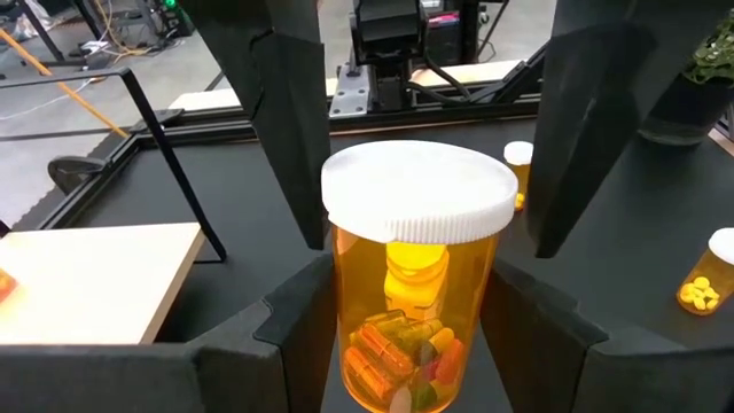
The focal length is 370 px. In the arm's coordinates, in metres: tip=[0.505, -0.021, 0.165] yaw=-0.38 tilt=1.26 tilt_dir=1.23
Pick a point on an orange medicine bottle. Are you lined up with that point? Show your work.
Orange medicine bottle: pixel (415, 286)
Where the gripper would land if lowered vertically: (404, 275)
Offset right in the image ≈ 0.002 m
Offset up in the image ≈ -0.023 m
Image right, in the arm's axes = (cos(yaw), sin(yaw)) = (cos(-0.38), sin(-0.38)) = (0.929, -0.371)
Image up, in the arm's axes = (-sin(yaw), cos(yaw)) = (0.371, 0.929)
Move = offset right · image right + offset up · image up = 0.002 · (0.929, -0.371) + (-0.023) · (0.371, 0.929) = (-0.007, -0.022) m
Target = tip + move = (0.505, -0.021) + (-0.007, -0.022) = (0.498, -0.043) m
Distance to move = √((-0.007)² + (-0.022)²) = 0.023 m
Lined up (within 0.02 m)? 0.023 ≥ 0.02, so no
